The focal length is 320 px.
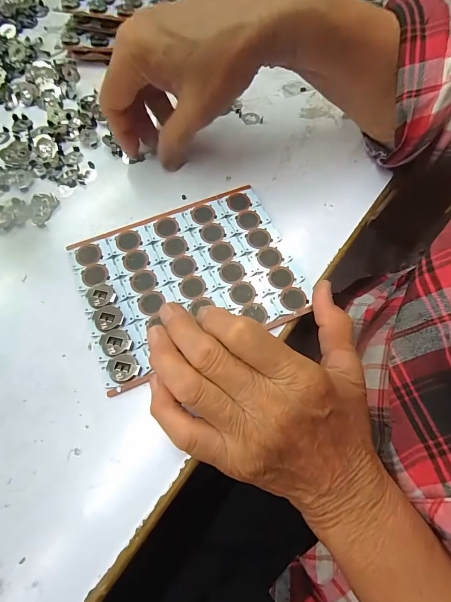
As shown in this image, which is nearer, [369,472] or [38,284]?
[369,472]

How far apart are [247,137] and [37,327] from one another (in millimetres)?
237

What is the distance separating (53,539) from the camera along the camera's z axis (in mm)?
167

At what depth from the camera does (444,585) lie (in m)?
0.172

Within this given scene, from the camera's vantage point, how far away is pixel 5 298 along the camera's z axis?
8.90 inches

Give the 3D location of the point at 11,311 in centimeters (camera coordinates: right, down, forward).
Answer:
(-14.8, 0.7, 22.2)

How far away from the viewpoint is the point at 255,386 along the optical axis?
175mm

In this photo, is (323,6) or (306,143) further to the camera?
(306,143)

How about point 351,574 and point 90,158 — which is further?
point 90,158

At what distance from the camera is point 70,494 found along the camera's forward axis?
17.5 centimetres

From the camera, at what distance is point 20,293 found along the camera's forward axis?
0.748 feet

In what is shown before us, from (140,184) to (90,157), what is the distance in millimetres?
53

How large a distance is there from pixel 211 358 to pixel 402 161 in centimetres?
21.5

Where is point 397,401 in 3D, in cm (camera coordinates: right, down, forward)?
(11.1, 6.4, 20.7)

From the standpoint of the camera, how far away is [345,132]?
0.968 ft

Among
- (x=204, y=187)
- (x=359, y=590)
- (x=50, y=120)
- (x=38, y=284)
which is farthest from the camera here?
(x=50, y=120)

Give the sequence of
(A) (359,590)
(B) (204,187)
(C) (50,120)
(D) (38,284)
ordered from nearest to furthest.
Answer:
(A) (359,590)
(D) (38,284)
(B) (204,187)
(C) (50,120)

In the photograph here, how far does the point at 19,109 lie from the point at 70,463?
32.0 cm

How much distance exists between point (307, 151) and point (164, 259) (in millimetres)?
162

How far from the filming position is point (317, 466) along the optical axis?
0.182 metres

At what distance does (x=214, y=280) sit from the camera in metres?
0.229

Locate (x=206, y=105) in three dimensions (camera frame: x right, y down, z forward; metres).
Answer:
(-0.013, -0.133, 0.219)

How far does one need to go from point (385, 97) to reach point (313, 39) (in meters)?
0.075
